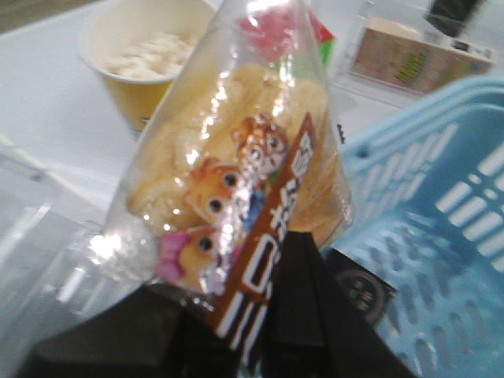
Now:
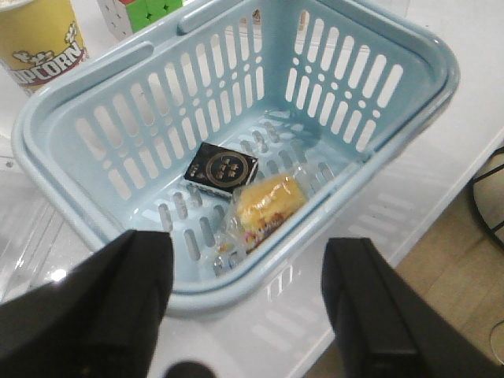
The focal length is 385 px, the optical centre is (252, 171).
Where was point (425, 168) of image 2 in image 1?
out of view
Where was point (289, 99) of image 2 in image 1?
[441, 209]
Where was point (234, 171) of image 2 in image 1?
[365, 302]
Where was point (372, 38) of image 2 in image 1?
out of view
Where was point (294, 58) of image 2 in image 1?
[474, 175]
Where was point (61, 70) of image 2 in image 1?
hidden
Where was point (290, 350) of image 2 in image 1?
out of view
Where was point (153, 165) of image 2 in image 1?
hidden
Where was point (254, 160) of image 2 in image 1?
[392, 291]
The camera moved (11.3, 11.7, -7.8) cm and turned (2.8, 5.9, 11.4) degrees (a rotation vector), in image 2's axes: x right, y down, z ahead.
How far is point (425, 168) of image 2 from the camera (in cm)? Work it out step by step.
Same point in image 1: out of view, so can't triangulate
Estimated depth ≈ 48.3 cm
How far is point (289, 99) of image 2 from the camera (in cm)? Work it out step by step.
Same point in image 1: (441, 209)
Lens distortion: small
With the camera's turn undone = (441, 209) rotated by (-2.8, -5.9, -11.4) degrees = (400, 193)
Disparity in x = 400 − 289 = 111 px
Pixels from centre = 400 − 252 = 148 px
Depth = (focal length × move right − pixels from centre × move ahead) / disparity = (385 × 11.3 − 148 × (-7.8)) / 111 = (4350.5 − (-1154.4)) / 111 = 5504.9 / 111 = 49.6 cm
